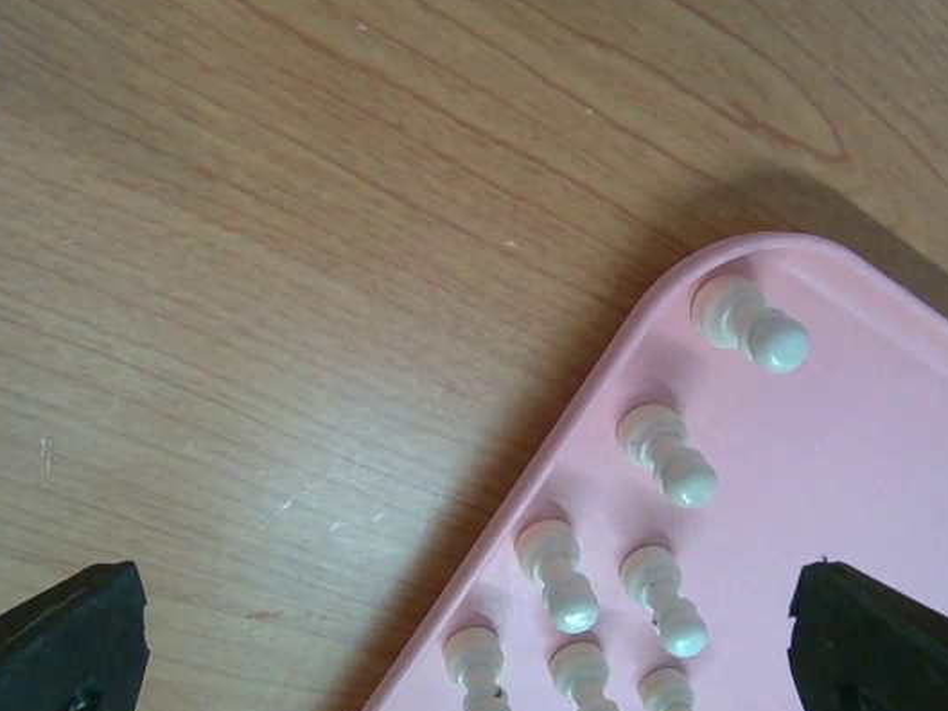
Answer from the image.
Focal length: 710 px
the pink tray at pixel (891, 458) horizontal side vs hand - Right
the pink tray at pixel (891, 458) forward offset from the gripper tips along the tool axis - 8.9 centimeters
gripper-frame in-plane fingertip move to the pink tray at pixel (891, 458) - 11.5 centimeters right; 3.4 centimeters down
